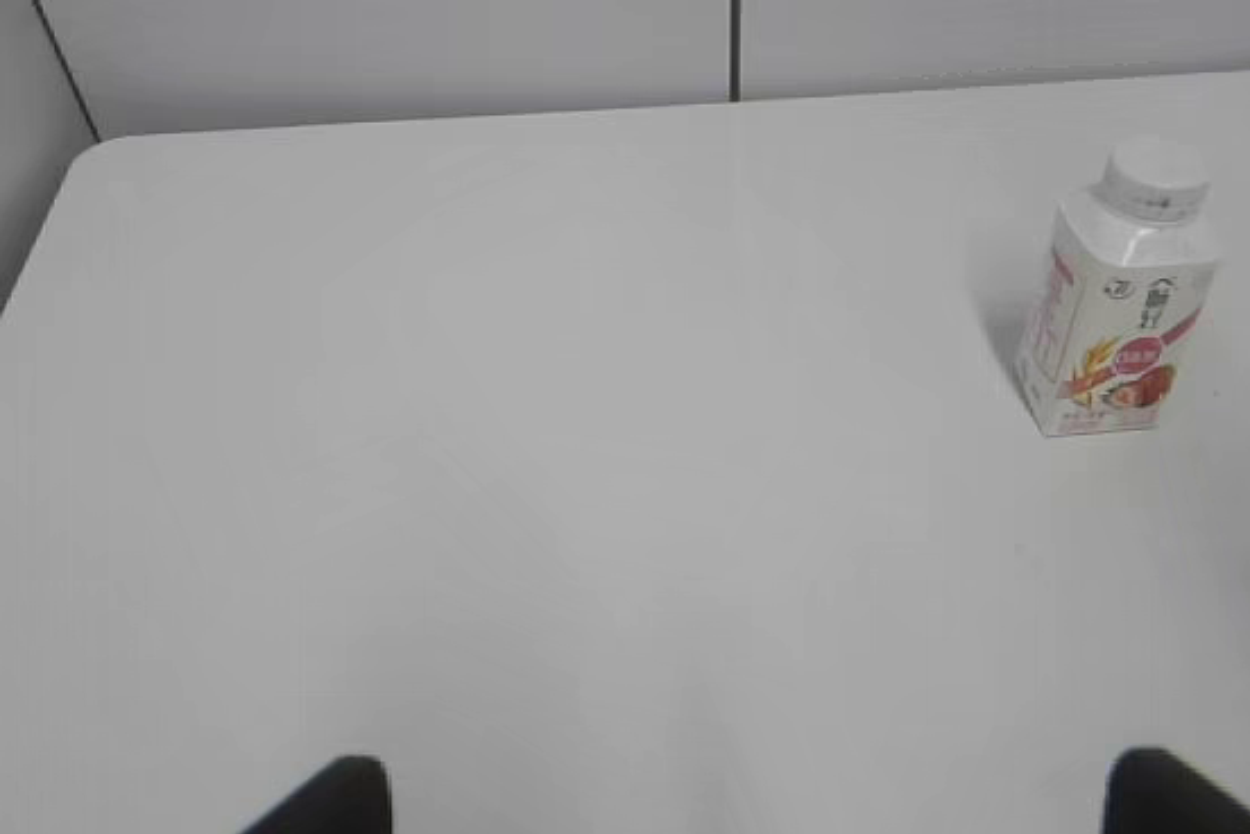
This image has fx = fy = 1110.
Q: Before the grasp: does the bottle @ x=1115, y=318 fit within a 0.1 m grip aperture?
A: yes
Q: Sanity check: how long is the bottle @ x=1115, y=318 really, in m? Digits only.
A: 0.119
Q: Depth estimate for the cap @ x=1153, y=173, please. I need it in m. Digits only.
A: 0.405
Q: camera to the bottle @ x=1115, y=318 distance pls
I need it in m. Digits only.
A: 0.429
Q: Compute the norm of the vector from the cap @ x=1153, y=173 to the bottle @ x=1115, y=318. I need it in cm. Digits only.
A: 5.4
